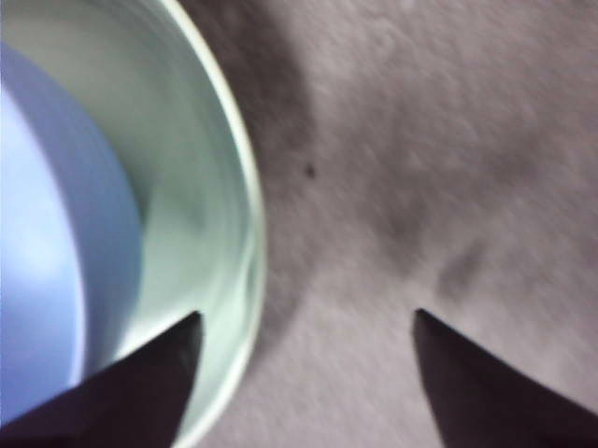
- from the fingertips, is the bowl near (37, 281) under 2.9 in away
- No
